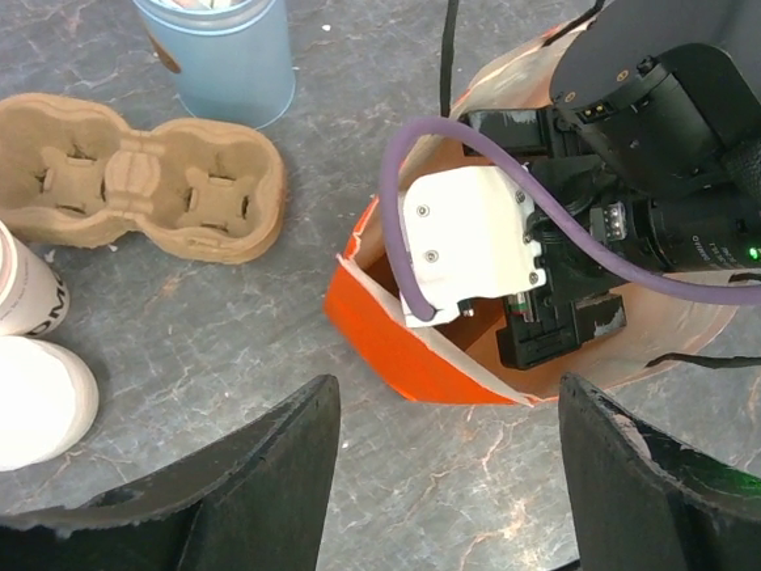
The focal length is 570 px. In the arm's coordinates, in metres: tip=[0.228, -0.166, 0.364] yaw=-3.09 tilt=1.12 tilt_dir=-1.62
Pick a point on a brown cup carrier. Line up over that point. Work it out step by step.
Brown cup carrier: pixel (80, 180)
Spot straight below the gripper: (367, 430)
Offset right in the image ≈ -0.234 m
Offset up in the image ≈ 0.195 m
Image right, in the arm's axes = (cos(yaw), sin(yaw)) = (cos(-3.09), sin(-3.09)) = (-0.999, -0.052)
Image up, in the arm's axes = (-sin(yaw), cos(yaw)) = (0.052, -0.999)
Move = offset right * image right + offset up * image up = -0.234 * (-0.999, -0.052) + 0.195 * (0.052, -0.999) = (0.244, -0.183) m
Goal = tip + move = (0.228, -0.166) + (0.244, -0.183) = (0.472, -0.349) m
Distance to move = sqrt(0.244^2 + (-0.183)^2) = 0.305 m
Lined up to begin with (within 0.02 m)? 0.305 >= 0.02, so no
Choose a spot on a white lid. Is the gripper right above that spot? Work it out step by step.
White lid: pixel (15, 406)
Spot straight below the gripper: (367, 430)
Offset right in the image ≈ -0.249 m
Offset up in the image ≈ 0.015 m
Image right, in the arm's axes = (cos(yaw), sin(yaw)) = (cos(-3.09), sin(-3.09)) = (-0.999, -0.052)
Image up, in the arm's axes = (-sin(yaw), cos(yaw)) = (0.052, -0.999)
Move = offset right * image right + offset up * image up = -0.249 * (-0.999, -0.052) + 0.015 * (0.052, -0.999) = (0.250, -0.002) m
Goal = tip + move = (0.228, -0.166) + (0.250, -0.002) = (0.478, -0.168) m
Distance to move = sqrt(0.250^2 + (-0.002)^2) = 0.250 m
Lined up (within 0.02 m)? 0.250 >= 0.02, so no
